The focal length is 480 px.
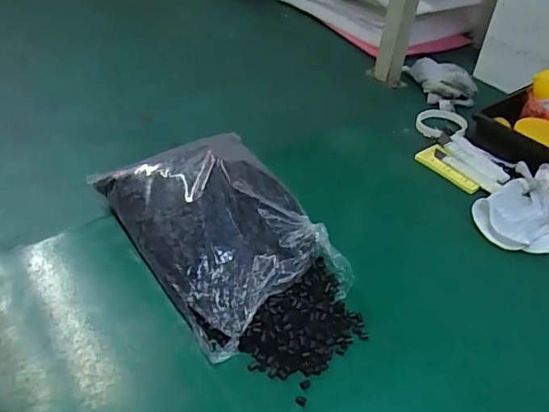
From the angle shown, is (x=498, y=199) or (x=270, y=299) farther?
(x=498, y=199)

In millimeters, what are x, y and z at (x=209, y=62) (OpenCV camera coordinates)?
(-200, -443, 1481)

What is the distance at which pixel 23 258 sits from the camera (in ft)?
1.80

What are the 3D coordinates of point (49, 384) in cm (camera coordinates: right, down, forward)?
(-20.2, 16.0, 43.7)

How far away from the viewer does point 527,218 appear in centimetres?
62.8

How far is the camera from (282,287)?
1.597ft

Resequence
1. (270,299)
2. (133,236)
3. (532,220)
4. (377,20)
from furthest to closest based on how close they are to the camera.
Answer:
(377,20) > (532,220) > (133,236) > (270,299)

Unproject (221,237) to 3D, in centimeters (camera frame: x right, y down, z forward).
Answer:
(-5.9, 3.6, 53.4)

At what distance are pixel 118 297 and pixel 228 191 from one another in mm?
166

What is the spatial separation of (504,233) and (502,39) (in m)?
0.58

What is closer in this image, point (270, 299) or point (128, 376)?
point (128, 376)

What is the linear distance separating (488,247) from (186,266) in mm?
386

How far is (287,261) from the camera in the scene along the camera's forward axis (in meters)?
0.50

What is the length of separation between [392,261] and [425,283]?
0.170ft

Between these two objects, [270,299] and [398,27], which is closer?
[270,299]

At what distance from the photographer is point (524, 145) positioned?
2.496 ft

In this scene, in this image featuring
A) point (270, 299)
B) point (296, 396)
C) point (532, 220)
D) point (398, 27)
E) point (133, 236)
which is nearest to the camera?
point (296, 396)

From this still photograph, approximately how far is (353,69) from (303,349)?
2.177 ft

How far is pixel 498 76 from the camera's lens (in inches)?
40.18

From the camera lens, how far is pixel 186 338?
47.8 cm

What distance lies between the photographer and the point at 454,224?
63.6 cm

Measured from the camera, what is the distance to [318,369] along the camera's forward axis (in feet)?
1.48

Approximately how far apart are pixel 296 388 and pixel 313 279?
0.12 meters
